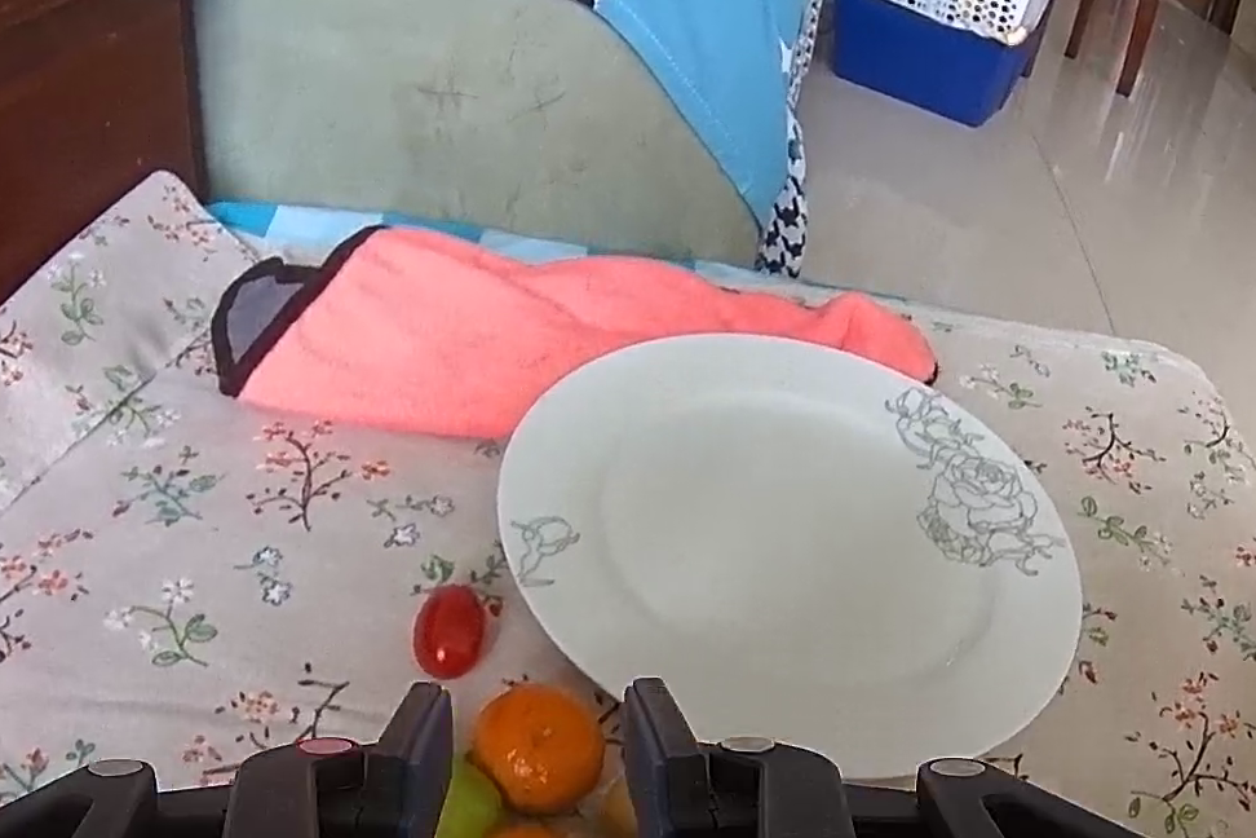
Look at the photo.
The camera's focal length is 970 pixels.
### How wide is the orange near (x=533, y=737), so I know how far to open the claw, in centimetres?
3.0

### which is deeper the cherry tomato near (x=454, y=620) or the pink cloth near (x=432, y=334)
pink cloth

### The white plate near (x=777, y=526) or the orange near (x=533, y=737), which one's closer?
orange

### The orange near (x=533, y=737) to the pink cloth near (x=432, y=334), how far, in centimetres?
18.2

